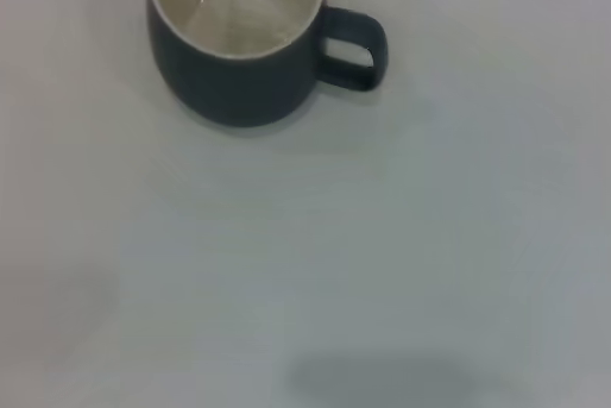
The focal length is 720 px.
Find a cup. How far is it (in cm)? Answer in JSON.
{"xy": [251, 71], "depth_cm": 35.7}
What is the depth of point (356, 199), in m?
0.423
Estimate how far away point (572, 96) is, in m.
0.446
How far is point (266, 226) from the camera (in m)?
0.414
